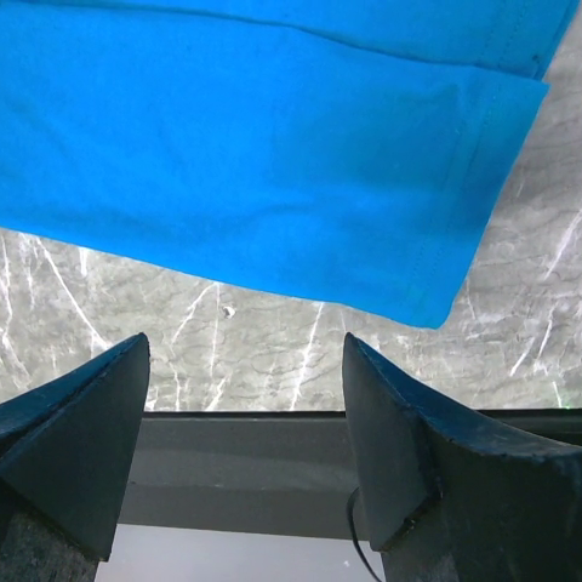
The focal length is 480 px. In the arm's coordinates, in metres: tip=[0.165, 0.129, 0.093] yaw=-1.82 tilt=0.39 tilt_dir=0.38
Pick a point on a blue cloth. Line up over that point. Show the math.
Blue cloth: pixel (277, 158)
Going straight down, the gripper lands at: (292, 237)
Offset right in the image ≈ -0.008 m
Offset up in the image ≈ 0.035 m
Image right, in the arm's axes = (cos(yaw), sin(yaw)) = (cos(-1.82), sin(-1.82)) = (-0.247, -0.969)
Image up, in the arm's axes = (-sin(yaw), cos(yaw)) = (0.969, -0.247)
Move = offset right * image right + offset up * image up = -0.008 * (-0.247, -0.969) + 0.035 * (0.969, -0.247) = (0.036, -0.001) m
New position = tip + move = (0.165, 0.129) + (0.036, -0.001) = (0.201, 0.128) m
Length of the move = sqrt(0.036^2 + (-0.001)^2) = 0.036 m
Already lined up (within 0.02 m)? 0.036 >= 0.02, so no
